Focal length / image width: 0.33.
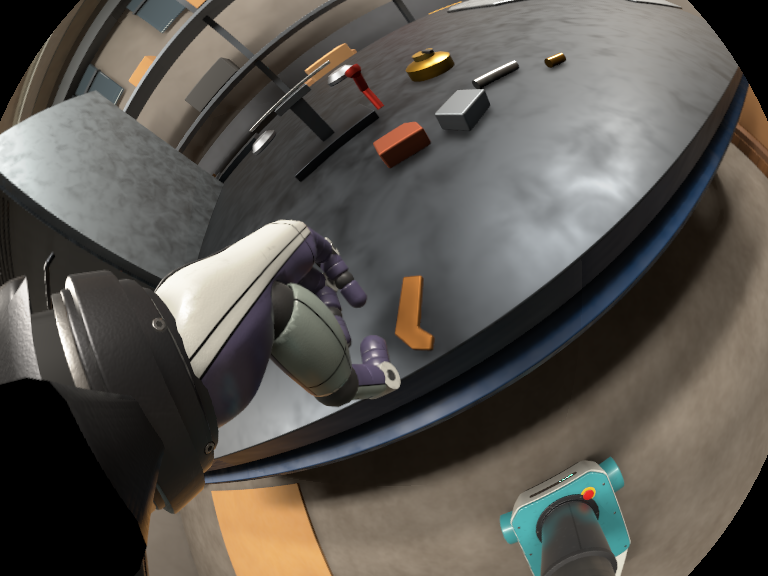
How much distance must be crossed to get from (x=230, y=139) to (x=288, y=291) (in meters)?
3.405

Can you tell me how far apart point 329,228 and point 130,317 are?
10.69 inches

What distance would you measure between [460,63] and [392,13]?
3104mm

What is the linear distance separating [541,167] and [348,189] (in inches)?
8.94

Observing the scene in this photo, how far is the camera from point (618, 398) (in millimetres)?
561

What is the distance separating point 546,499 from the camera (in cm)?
42.8

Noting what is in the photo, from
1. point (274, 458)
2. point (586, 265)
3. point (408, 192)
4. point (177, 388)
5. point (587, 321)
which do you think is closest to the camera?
point (177, 388)

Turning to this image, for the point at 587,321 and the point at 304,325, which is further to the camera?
the point at 587,321

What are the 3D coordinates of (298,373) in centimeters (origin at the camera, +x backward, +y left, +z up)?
(-8.5, 3.1, -3.1)

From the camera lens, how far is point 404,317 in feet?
0.591

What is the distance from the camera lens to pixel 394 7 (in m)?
1.619

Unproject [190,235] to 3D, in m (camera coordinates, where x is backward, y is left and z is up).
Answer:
(-0.713, 0.701, 0.190)

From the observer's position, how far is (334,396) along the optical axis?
97mm

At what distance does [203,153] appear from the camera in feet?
7.596

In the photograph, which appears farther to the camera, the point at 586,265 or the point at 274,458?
the point at 274,458

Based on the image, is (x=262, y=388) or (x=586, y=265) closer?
(x=586, y=265)

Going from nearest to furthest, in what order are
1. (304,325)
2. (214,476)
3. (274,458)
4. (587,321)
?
1. (304,325)
2. (587,321)
3. (274,458)
4. (214,476)

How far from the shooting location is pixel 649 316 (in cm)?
58.0

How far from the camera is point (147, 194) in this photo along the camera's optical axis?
0.576 metres

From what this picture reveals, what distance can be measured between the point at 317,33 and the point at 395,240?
3.315m

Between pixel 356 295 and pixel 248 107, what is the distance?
326.3cm

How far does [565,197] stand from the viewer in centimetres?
14.9

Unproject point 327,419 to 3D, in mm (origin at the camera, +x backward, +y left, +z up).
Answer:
(-192, 48, -113)
